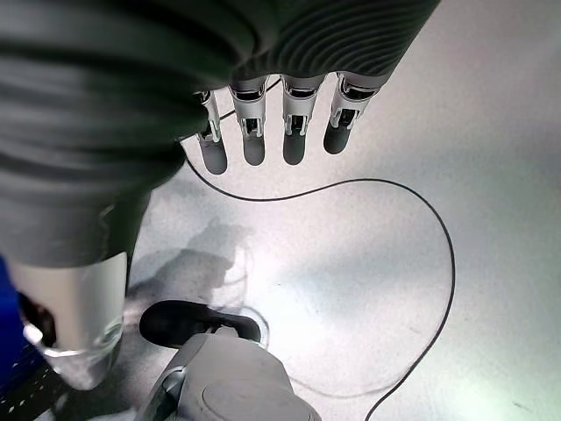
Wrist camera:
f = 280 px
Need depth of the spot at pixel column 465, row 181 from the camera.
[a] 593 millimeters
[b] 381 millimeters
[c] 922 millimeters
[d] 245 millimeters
[a]
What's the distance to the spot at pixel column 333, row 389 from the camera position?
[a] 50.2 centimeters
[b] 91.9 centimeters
[a]
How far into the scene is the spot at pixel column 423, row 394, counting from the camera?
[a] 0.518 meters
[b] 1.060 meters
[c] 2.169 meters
[a]
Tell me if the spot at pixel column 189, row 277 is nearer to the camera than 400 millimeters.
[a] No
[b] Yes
[a]
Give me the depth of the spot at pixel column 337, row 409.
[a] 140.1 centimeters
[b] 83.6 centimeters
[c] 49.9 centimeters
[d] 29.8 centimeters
[c]
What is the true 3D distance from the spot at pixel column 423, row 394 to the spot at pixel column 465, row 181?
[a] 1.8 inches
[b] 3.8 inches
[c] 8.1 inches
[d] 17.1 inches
[d]
